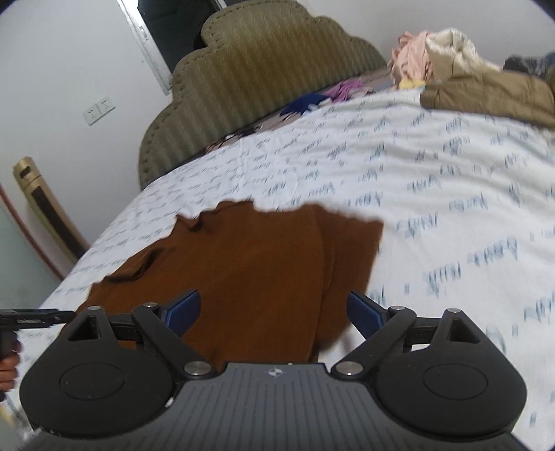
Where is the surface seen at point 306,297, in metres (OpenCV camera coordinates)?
(0.026, 0.051, 0.198)

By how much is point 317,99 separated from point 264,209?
95.5cm

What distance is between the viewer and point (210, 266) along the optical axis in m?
0.32

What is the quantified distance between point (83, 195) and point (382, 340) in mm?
1536

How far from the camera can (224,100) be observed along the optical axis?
1.32 meters

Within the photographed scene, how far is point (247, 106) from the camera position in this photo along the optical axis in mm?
1398

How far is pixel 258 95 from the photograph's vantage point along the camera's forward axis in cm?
140.5

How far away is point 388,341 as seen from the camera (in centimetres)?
6.8

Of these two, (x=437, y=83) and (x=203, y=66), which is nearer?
(x=437, y=83)

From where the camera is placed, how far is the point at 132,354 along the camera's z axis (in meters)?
0.06

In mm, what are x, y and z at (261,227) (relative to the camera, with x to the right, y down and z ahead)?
(-17, -7, 342)

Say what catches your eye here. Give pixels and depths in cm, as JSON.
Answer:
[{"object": "padded olive headboard", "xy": [264, 83], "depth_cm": 139.4}]

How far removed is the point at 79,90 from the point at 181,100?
2.037 ft

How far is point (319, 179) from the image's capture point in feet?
1.28

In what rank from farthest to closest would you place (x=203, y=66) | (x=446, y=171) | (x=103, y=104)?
(x=203, y=66) > (x=103, y=104) > (x=446, y=171)

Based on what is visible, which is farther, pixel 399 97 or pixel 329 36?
pixel 329 36

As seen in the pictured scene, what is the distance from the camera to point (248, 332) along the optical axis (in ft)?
0.66

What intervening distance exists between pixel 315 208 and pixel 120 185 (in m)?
1.30
